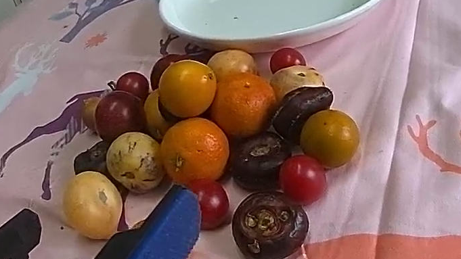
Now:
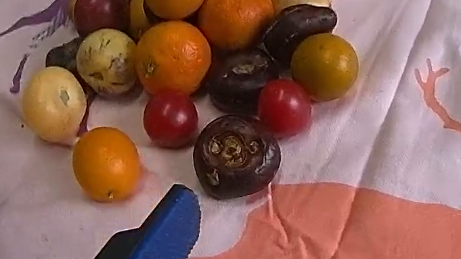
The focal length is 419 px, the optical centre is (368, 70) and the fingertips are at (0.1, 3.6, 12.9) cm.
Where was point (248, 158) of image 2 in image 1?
[282, 226]
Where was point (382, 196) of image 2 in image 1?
[400, 237]
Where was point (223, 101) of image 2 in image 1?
[247, 182]
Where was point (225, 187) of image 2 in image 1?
[265, 254]
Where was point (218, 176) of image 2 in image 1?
[258, 245]
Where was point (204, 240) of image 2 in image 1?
out of view
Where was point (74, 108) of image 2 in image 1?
[113, 206]
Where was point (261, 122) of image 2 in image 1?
[286, 194]
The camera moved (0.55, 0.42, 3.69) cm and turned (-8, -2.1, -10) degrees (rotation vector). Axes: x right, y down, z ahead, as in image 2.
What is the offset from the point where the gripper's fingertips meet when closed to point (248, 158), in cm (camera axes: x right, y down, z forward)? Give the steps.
Match in image 1: (282, 226)
Lens distortion: too large to triangulate
Estimated depth ~ 18.5 cm
Right of the camera ~ -5.5 cm
Down from the camera ~ 4.1 cm
From the fingertips = (right, down, depth) - fingertips = (-5.5, 4.1, 18.5) - (0.1, 3.6, 12.9) = (-5.6, 0.5, 5.6) cm
Would the fingertips close on that exact spot? no
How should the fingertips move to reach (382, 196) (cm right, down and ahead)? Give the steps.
Match in image 1: (400, 237)
Lens distortion: too large to triangulate
Estimated depth ~ 19.5 cm
Right of the camera ~ 0.7 cm
Down from the camera ~ 6.1 cm
From the fingertips = (right, down, depth) - fingertips = (0.7, 6.1, 19.5) - (0.1, 3.6, 12.9) = (0.6, 2.5, 6.6) cm
Would the fingertips close on that exact spot? no
